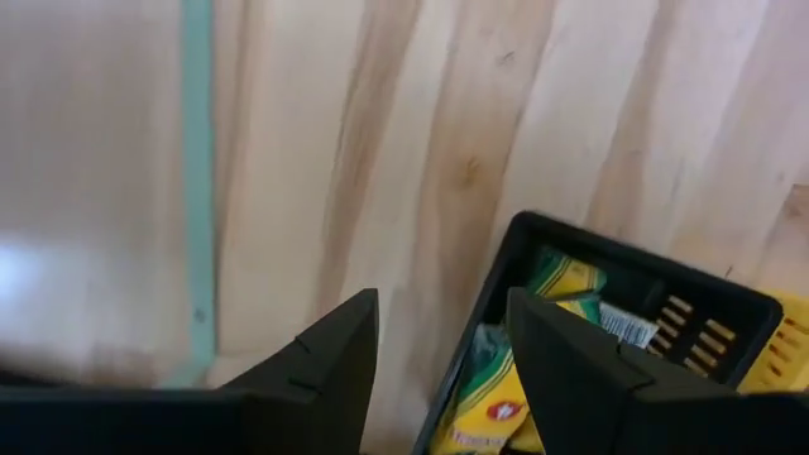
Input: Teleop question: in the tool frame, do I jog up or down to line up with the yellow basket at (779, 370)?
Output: down
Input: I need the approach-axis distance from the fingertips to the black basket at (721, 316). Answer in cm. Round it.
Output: approx. 5 centimeters
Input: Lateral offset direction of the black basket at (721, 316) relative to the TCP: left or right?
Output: right
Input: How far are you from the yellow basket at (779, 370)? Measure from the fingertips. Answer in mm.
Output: approx. 162 millimeters
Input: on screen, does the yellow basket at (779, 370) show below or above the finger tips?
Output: below
